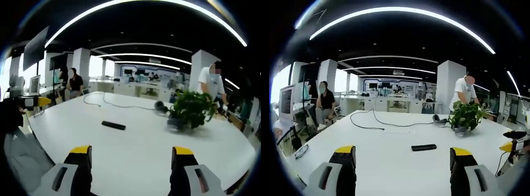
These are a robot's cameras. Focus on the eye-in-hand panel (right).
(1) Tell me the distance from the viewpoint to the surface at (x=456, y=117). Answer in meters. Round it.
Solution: That's 0.67 meters.
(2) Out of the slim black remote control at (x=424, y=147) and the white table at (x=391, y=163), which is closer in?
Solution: The nearer one is the white table.
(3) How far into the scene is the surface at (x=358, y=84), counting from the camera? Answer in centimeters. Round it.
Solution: Maybe 446 centimeters.
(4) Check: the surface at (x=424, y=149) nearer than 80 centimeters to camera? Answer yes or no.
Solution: Yes
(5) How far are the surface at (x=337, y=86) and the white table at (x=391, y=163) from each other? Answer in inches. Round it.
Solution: Close to 180 inches.
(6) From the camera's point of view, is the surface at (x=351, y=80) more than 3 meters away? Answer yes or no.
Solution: Yes
